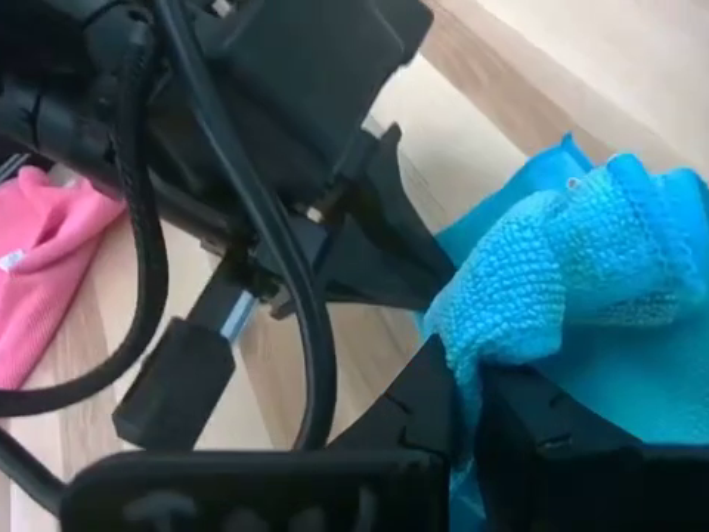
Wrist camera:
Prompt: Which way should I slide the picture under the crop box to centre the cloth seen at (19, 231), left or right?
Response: Right

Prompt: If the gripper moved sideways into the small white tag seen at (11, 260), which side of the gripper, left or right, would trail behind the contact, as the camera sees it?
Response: Right

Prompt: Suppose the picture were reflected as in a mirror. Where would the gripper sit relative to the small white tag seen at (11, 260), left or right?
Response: Left

